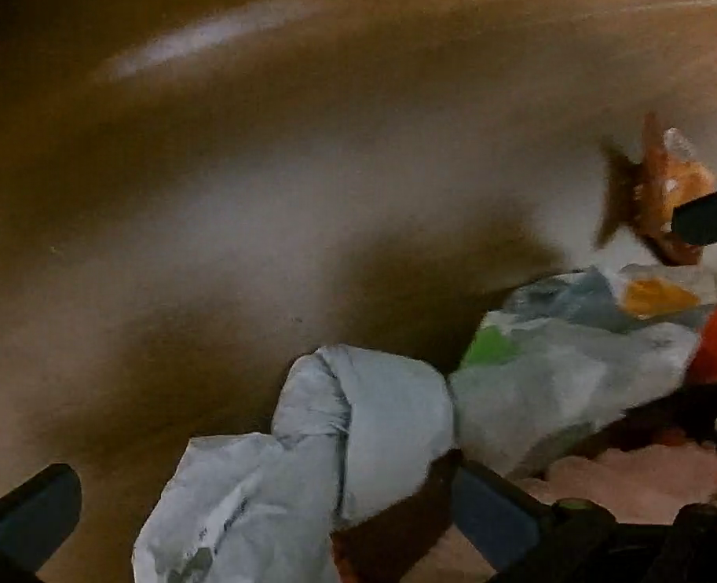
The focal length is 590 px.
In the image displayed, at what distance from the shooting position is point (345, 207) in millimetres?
205

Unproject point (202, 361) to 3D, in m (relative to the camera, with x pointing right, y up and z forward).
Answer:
(-0.050, -0.023, 0.186)

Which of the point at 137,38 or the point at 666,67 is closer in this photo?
the point at 137,38

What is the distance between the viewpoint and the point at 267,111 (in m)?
0.20

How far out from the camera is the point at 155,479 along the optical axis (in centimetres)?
17.8

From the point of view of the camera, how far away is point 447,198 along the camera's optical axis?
0.22m

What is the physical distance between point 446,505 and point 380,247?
97mm

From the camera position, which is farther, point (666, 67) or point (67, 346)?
point (666, 67)

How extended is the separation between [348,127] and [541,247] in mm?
89

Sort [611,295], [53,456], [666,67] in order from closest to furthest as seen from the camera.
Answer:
1. [53,456]
2. [611,295]
3. [666,67]

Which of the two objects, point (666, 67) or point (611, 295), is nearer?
point (611, 295)

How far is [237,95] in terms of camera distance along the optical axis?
0.20 m

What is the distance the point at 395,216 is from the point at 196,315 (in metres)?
0.08

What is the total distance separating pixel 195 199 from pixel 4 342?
80mm

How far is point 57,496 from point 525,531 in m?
0.10

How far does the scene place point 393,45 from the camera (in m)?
0.22

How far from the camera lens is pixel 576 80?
245 mm

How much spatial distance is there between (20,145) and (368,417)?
14.4 cm

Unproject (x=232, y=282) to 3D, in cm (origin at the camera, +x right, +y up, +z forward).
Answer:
(-4.1, 0.3, 19.1)

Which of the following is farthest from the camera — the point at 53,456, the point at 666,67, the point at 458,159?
the point at 666,67

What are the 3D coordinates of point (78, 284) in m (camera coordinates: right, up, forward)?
(-0.090, 0.003, 0.175)

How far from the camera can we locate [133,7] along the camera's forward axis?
7.38 inches

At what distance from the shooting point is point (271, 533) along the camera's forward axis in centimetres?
13.3
